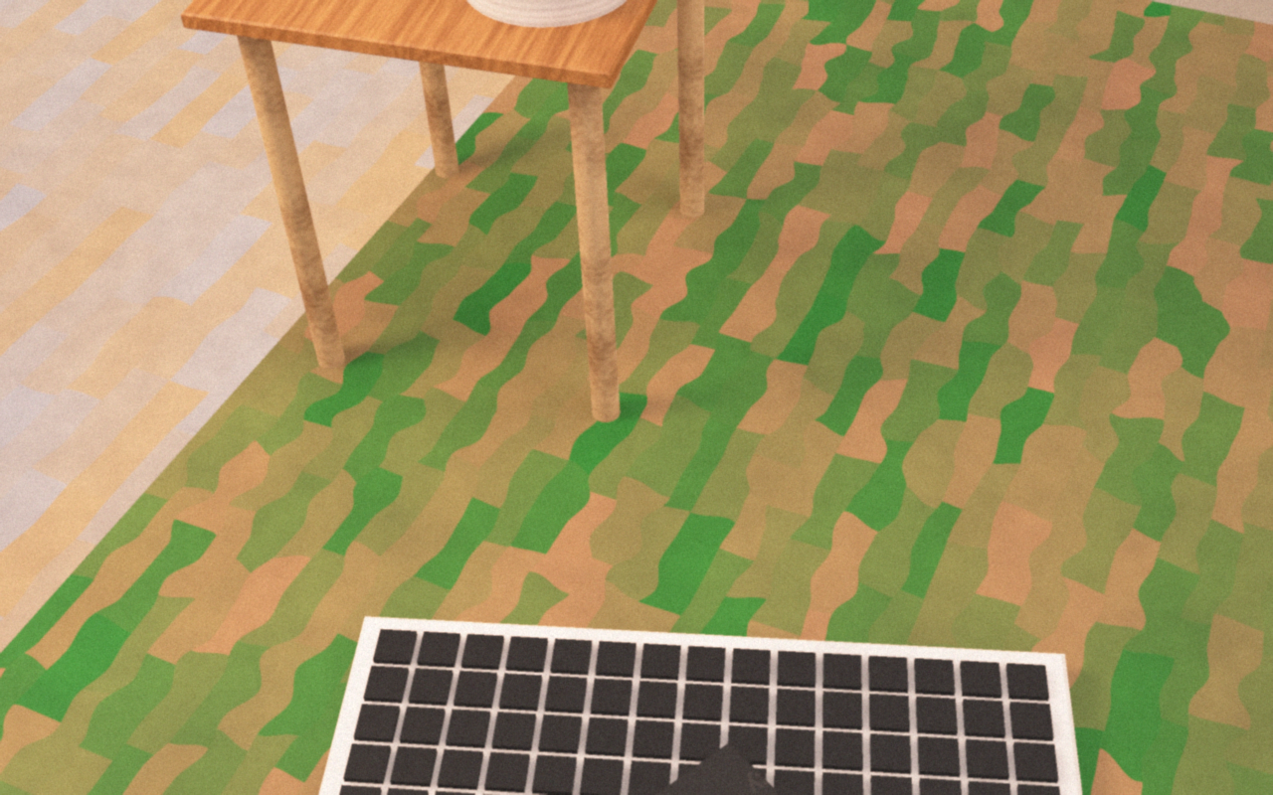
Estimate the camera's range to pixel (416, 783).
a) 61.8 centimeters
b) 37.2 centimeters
a
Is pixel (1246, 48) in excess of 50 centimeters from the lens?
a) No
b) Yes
b
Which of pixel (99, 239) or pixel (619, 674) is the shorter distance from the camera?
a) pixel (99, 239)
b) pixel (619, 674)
b
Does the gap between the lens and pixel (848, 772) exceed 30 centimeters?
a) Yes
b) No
a
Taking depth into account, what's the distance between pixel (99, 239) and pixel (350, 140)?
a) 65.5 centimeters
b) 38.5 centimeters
b
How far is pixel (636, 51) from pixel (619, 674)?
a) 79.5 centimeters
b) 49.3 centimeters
b
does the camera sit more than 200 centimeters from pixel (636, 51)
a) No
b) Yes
a
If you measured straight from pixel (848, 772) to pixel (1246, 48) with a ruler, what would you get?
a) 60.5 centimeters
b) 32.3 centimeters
a
